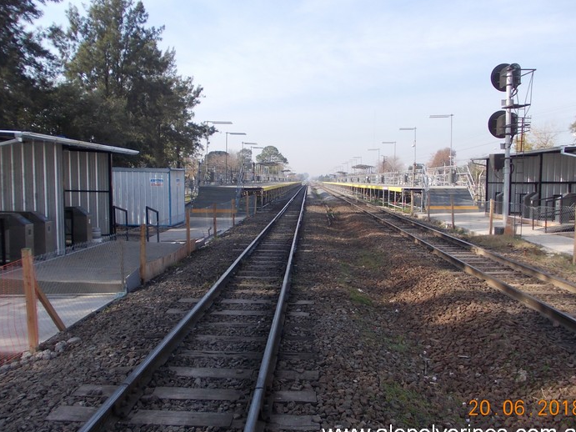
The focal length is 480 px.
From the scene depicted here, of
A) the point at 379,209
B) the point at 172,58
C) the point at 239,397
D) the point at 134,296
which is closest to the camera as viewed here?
the point at 239,397

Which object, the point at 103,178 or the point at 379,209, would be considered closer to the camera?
the point at 103,178

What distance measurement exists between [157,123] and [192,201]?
27.3 feet

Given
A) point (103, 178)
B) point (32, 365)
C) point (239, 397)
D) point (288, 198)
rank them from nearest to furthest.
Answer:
1. point (239, 397)
2. point (32, 365)
3. point (103, 178)
4. point (288, 198)

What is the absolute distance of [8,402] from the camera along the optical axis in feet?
15.8

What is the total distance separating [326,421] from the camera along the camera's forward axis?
4.25 meters

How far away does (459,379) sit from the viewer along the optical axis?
5426 mm

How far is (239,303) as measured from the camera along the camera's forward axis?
848cm

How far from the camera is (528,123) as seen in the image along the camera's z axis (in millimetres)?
18297

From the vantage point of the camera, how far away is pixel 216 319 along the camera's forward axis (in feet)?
24.7

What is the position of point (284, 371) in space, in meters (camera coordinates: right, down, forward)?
(-0.04, 1.74, 5.39)

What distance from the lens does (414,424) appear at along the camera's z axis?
14.2 ft

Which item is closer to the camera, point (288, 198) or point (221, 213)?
point (221, 213)

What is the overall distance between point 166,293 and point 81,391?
4306 mm

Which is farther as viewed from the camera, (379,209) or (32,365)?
(379,209)

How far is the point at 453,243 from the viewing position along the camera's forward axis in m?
16.6

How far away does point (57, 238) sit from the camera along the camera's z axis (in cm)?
1361

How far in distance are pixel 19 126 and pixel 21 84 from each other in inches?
75.1

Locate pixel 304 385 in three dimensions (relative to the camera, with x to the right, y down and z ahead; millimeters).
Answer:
(175, 1770, 5004)

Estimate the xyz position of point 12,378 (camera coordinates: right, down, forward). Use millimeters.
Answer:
(-3108, 1828, 5464)

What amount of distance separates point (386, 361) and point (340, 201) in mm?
45857

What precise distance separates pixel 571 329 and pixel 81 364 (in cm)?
657

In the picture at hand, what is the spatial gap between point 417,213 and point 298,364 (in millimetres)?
27292
